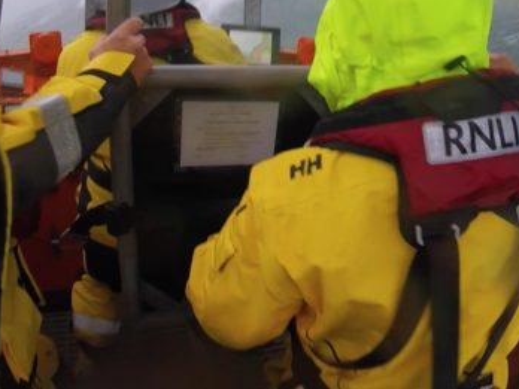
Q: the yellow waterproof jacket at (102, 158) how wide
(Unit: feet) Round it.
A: 2
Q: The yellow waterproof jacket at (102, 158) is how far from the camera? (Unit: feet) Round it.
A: 8
